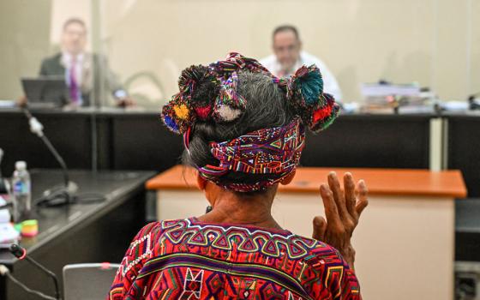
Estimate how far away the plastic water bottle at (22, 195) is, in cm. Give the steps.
Edge pixels: (20, 160), (20, 221)
Real size ≈ 25.7 cm
Apparent size = 221 - 160 = 61 px
Focal length ≈ 650 px
Depth = focal length · real size / apparent size = 650 · 25.7 / 61 = 273.9 cm
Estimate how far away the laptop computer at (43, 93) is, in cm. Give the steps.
Edge pixels: (23, 91), (67, 91)
Real size ≈ 28.9 cm
Apparent size = 67 - 23 = 44 px
Depth = focal length · real size / apparent size = 650 · 28.9 / 44 = 426.9 cm
